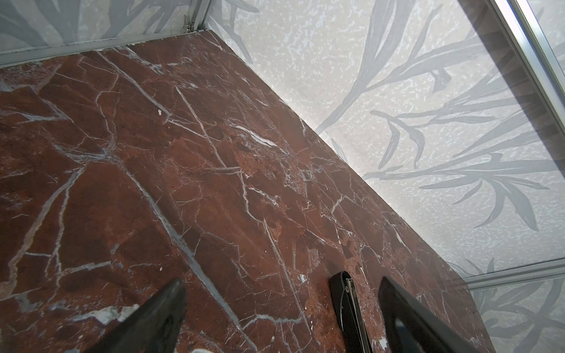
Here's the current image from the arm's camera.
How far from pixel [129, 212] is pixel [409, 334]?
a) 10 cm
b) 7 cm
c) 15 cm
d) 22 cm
d

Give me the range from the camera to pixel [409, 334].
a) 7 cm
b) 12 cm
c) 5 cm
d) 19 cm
a

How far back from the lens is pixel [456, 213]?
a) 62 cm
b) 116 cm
a

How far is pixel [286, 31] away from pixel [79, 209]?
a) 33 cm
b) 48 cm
b

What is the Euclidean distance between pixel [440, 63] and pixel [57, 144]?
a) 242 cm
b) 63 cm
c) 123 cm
b

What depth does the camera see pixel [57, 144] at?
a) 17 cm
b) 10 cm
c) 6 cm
a

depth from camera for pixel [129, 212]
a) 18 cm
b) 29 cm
a

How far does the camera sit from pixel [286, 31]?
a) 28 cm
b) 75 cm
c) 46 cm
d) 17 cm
c

